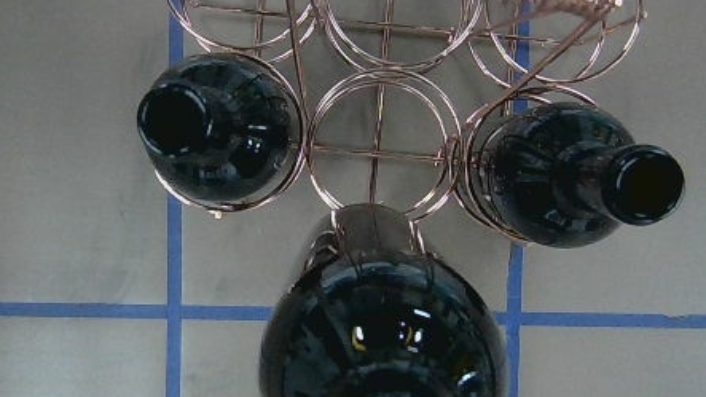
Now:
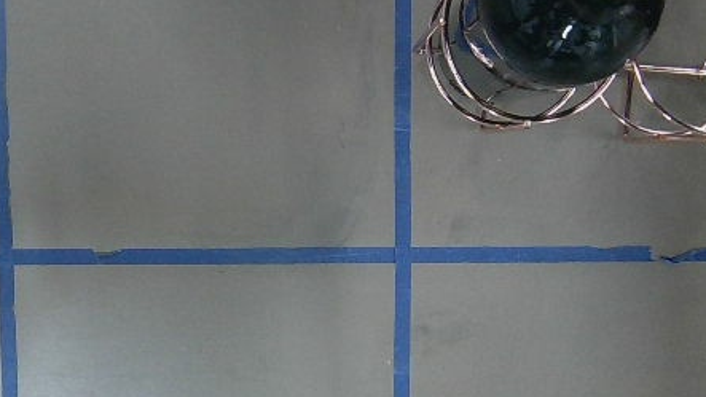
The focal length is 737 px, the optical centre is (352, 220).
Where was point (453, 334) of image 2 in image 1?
[218, 382]
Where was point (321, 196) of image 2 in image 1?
[101, 258]
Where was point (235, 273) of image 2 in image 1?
[24, 324]
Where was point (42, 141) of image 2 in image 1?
out of view
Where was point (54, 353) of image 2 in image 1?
out of view
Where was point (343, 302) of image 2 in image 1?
[120, 352]
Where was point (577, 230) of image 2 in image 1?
hidden
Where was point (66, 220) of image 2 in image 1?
out of view
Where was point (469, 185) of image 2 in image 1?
[232, 252]
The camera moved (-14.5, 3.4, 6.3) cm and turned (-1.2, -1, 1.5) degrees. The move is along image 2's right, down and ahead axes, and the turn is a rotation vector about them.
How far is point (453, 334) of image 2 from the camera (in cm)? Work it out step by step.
In image 1: (218, 382)
Lens distortion: small
Without the rotation = (218, 382) rotated by (1.2, 1, -1.5) degrees = (236, 369)
Shift in x = 236 - 453 = -217 px
Pixels from centre = 236 - 352 = -116 px
Depth = (focal length * move right - pixels from centre * move ahead) / shift = (737 * (-14.5) - (-116) * 6.3) / (-217) = (-10686.5 - (-730.8)) / (-217) = -9955.7 / (-217) = 45.9 cm
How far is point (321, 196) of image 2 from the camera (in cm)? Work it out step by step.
In image 1: (101, 258)
Lens distortion: small
Without the rotation = (101, 258) rotated by (1.2, 1, -1.5) degrees = (116, 249)
Shift in x = 116 - 321 = -205 px
Pixels from centre = 116 - 352 = -236 px
Depth = (focal length * move right - pixels from centre * move ahead) / shift = (737 * (-14.5) - (-236) * 6.3) / (-205) = (-10686.5 - (-1486.8)) / (-205) = -9199.7 / (-205) = 44.9 cm
